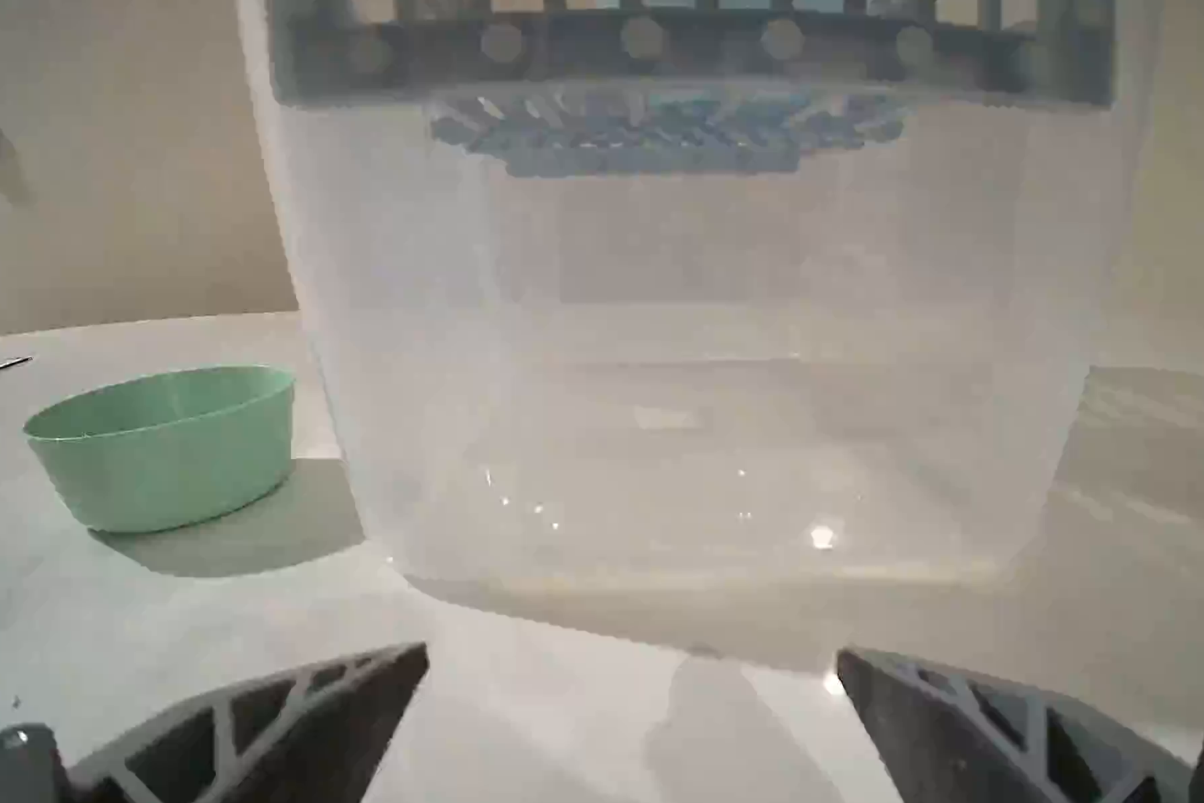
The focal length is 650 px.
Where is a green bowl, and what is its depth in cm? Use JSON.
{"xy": [165, 445], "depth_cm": 22.8}
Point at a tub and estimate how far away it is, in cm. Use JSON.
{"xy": [704, 374], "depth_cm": 18.0}
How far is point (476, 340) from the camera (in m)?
0.174
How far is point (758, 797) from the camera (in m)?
0.133
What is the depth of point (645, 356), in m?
0.177
